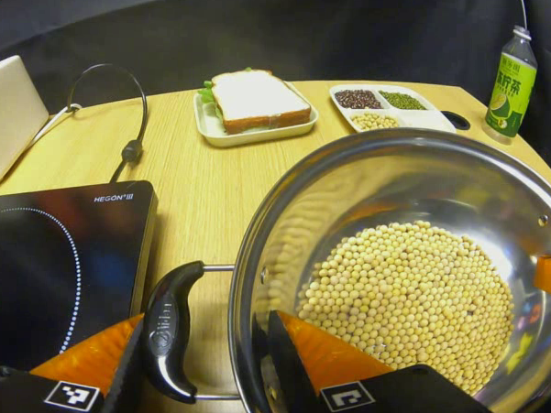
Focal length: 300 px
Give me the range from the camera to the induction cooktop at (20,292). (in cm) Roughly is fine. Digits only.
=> 13
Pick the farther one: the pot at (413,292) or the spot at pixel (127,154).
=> spot at pixel (127,154)
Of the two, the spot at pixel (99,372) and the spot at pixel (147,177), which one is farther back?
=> spot at pixel (147,177)
